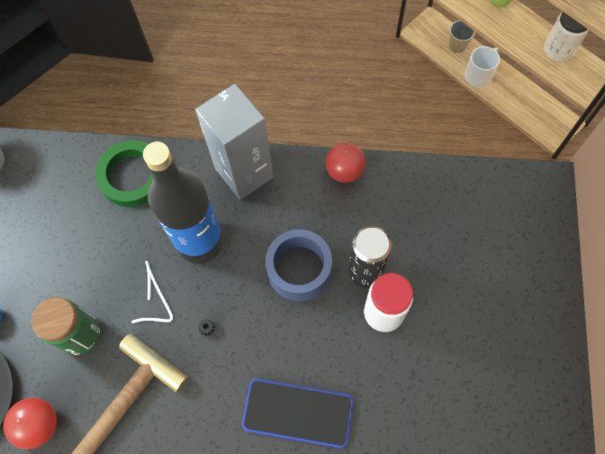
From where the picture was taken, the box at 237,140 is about ninety centimetres away.
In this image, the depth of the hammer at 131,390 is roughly ninety-three centimetres.
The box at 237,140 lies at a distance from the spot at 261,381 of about thirty-five centimetres.
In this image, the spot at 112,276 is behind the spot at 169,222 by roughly sixteen centimetres.
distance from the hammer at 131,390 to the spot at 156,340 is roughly eight centimetres
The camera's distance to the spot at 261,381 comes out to ninety-five centimetres.
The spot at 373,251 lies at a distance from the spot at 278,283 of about sixteen centimetres.
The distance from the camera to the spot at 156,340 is ninety-eight centimetres.
